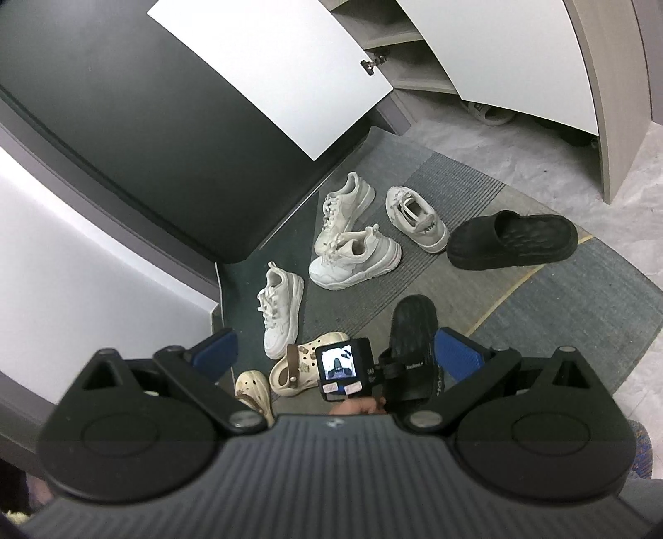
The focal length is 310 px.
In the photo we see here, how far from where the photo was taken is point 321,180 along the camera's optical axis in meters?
1.23

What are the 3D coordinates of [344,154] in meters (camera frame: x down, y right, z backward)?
(-0.421, 0.037, -1.200)

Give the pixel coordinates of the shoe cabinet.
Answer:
(600, 83)

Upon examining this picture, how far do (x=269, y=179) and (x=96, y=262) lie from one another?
0.72 meters

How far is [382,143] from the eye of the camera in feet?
3.54

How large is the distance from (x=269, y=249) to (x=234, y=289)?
216mm

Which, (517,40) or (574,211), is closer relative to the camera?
(517,40)

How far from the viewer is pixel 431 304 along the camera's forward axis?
2.048ft

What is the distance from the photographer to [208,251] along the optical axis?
1234mm

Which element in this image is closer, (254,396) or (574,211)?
(574,211)

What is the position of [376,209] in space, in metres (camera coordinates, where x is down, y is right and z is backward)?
(-0.149, 0.123, -0.915)

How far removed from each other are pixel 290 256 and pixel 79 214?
0.80 meters

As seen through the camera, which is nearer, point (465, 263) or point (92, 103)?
point (465, 263)

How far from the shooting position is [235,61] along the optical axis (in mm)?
741

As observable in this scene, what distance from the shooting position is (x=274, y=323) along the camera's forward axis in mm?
831

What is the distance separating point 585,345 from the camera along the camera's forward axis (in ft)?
1.21

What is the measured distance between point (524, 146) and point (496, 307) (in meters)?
0.45

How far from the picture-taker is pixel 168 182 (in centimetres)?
103.2
